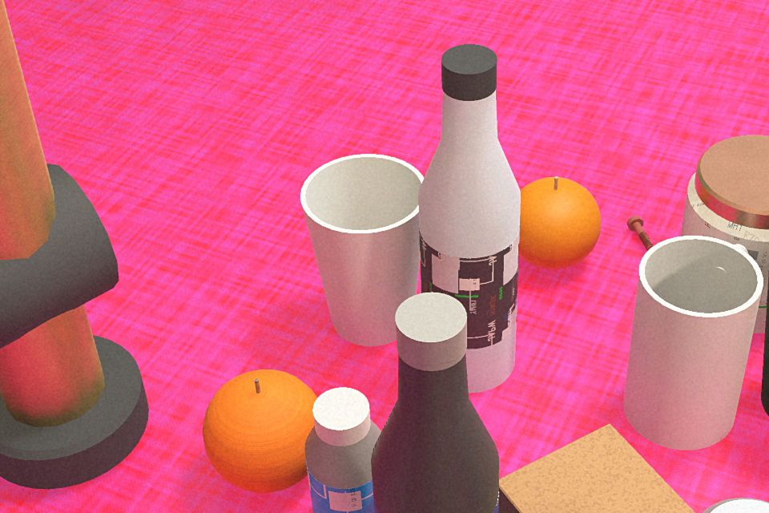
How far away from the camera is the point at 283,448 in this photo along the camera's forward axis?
0.71m

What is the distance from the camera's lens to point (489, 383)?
0.80m

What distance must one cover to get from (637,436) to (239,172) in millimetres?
389

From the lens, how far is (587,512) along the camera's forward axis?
0.62 m

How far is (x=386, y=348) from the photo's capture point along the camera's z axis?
832 millimetres

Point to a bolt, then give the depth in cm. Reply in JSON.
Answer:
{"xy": [638, 228], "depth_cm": 90.0}

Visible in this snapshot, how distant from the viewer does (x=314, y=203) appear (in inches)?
31.65

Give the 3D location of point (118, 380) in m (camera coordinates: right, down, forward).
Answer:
(-0.165, 0.077, 0.773)

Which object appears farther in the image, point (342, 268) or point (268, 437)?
point (342, 268)

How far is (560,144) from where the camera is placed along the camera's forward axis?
0.99 meters

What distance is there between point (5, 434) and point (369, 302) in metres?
0.24

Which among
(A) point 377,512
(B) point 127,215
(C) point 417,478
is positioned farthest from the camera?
(B) point 127,215

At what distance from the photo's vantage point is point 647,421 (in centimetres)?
75.4

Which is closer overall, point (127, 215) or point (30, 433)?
point (30, 433)

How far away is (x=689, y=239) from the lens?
0.73 metres

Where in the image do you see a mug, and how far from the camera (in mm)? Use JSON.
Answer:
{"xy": [689, 346], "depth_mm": 699}

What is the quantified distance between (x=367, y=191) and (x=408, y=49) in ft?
1.05

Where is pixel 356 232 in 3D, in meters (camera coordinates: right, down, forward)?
(-0.017, -0.014, 0.754)

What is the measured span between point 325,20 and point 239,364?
17.25 inches
